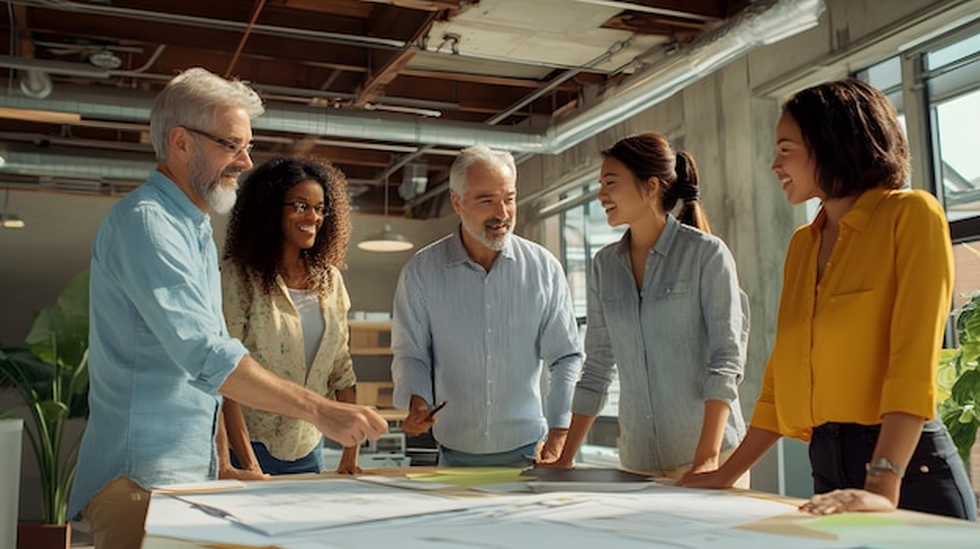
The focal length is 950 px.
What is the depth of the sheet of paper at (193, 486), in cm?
160.5
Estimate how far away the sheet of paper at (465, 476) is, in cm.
181.8
